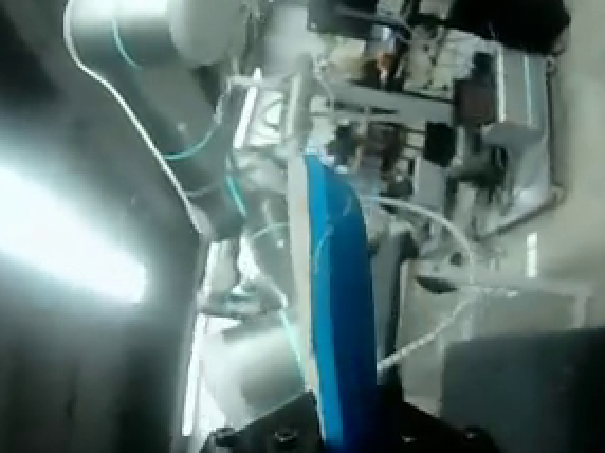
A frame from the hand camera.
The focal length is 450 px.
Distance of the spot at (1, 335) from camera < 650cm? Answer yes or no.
yes
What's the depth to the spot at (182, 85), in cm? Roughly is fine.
50cm
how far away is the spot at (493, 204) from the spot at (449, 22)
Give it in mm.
964mm
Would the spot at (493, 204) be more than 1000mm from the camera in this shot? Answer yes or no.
yes
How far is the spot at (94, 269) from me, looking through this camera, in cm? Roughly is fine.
314cm
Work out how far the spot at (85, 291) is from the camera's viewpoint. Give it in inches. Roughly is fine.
156in
